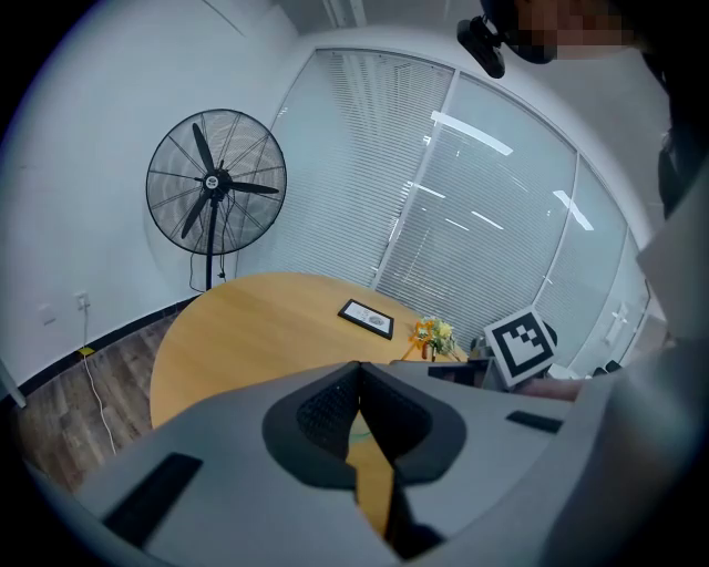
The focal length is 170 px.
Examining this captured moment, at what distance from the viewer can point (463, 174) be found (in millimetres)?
768

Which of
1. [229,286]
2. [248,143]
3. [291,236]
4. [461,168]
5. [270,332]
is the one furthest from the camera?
[291,236]

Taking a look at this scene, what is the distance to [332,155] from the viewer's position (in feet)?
2.868

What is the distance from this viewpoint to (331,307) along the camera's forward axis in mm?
604

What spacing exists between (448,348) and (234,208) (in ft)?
4.194

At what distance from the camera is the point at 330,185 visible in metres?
0.927

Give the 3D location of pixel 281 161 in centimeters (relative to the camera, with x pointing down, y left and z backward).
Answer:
(-65.3, 40.5, -74.3)

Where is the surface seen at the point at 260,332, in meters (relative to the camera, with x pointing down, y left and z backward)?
(0.123, 0.232, -0.362)

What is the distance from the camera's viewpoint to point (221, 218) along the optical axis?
0.790 meters

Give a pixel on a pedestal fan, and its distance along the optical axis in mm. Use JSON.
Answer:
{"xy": [217, 189], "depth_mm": 645}

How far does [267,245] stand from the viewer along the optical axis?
43.32 inches

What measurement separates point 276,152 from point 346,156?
1.315 feet

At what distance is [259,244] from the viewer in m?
1.110

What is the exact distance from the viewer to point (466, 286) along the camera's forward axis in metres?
0.923

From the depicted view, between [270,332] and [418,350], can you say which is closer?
[270,332]

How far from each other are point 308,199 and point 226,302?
0.816 meters

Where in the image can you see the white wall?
(100, 133)

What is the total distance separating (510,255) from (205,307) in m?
1.444

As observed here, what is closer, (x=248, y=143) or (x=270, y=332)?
(x=270, y=332)
